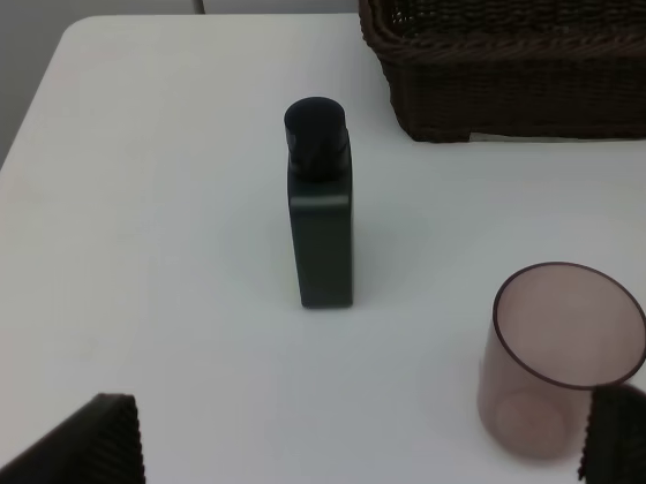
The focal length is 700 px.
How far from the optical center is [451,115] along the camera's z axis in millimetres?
500

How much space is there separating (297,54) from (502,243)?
259 millimetres

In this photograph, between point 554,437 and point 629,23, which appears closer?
point 554,437

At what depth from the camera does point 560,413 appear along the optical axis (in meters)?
0.313

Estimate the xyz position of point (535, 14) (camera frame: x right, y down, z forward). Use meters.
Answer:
(0.184, -0.196, 0.602)

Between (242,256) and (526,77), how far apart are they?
0.224m

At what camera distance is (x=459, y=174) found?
50.7 centimetres

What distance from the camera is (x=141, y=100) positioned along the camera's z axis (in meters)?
0.575

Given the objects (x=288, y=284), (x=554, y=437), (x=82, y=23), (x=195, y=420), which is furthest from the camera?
(x=82, y=23)

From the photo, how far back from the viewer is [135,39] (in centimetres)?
62.9

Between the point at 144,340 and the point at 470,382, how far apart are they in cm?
19.5

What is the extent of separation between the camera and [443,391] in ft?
1.306

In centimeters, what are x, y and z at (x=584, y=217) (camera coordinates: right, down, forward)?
(17.9, -1.7, 47.6)

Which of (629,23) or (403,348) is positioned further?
(629,23)

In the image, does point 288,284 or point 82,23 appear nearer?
point 288,284

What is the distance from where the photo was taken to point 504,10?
0.602 m

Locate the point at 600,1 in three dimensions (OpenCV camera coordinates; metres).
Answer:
(0.235, -0.204, 0.591)

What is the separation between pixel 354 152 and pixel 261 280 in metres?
0.134

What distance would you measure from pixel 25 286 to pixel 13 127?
0.403 metres

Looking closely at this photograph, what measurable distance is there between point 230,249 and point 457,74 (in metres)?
0.191

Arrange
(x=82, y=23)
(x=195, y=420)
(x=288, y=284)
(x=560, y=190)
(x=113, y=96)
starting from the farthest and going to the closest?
1. (x=82, y=23)
2. (x=113, y=96)
3. (x=560, y=190)
4. (x=288, y=284)
5. (x=195, y=420)

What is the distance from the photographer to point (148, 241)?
480mm

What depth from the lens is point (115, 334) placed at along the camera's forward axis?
0.433 m
